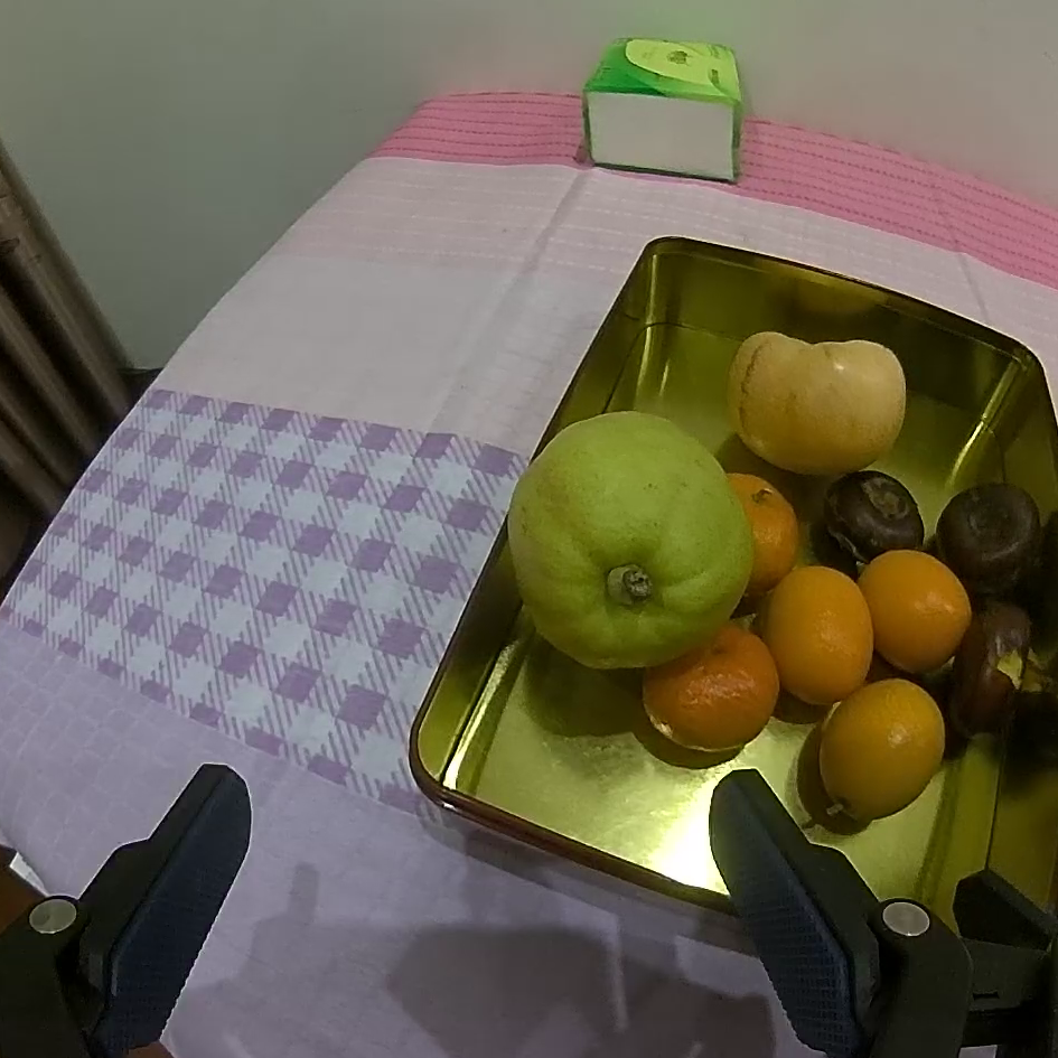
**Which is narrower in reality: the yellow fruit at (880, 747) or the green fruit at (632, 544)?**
the yellow fruit

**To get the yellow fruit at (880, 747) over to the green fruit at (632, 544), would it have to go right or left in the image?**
left

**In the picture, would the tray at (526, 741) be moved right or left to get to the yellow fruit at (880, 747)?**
right

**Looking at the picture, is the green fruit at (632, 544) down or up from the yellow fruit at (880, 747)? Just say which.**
up

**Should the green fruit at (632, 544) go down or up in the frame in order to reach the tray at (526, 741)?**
down

